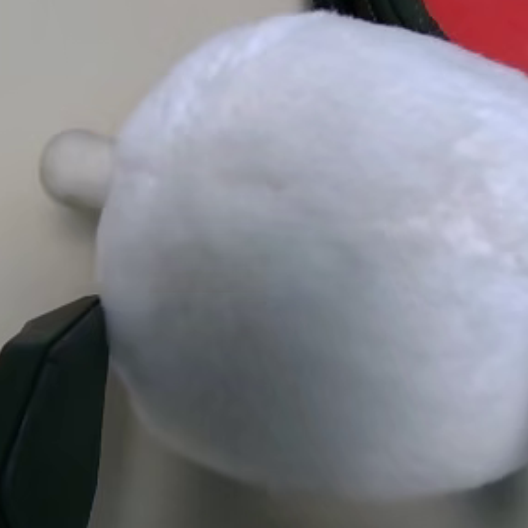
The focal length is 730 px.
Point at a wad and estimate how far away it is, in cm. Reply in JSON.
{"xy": [341, 243], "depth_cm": 9.8}
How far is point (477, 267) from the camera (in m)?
0.096
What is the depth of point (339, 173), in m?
0.099
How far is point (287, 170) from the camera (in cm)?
10.1
